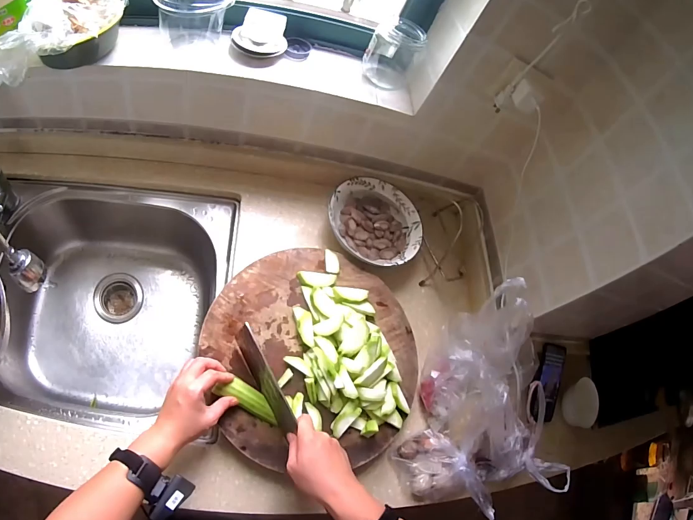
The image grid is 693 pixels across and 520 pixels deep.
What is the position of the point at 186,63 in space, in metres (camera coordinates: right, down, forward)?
(-0.230, -0.305, 0.494)

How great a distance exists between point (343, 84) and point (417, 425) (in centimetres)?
57.2

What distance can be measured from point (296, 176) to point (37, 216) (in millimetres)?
500

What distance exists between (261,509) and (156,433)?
20.4 centimetres

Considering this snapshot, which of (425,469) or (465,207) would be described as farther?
(465,207)

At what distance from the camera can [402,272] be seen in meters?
0.711

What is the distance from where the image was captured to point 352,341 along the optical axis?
0.556m

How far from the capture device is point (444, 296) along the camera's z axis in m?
0.731

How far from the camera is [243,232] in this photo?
2.092ft

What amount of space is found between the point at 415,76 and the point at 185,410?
605 mm

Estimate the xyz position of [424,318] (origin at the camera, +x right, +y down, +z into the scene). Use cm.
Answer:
(14.5, 10.5, 69.8)

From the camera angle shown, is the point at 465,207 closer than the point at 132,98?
No

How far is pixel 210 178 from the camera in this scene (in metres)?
0.654

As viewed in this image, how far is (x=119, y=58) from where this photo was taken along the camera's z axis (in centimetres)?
46.2

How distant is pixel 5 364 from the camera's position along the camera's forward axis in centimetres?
46.6

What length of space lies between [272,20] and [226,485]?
2.335 feet

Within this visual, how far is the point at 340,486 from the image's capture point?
382 mm

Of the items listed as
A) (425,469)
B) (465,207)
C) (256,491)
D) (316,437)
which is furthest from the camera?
(465,207)

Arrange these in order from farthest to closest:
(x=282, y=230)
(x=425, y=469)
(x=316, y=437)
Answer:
(x=282, y=230) > (x=425, y=469) > (x=316, y=437)

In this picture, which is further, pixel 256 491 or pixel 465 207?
pixel 465 207

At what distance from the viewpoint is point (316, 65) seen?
1.893 feet

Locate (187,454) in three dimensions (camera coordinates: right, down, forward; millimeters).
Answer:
(-216, 275, 460)

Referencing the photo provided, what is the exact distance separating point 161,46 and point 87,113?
0.585 feet
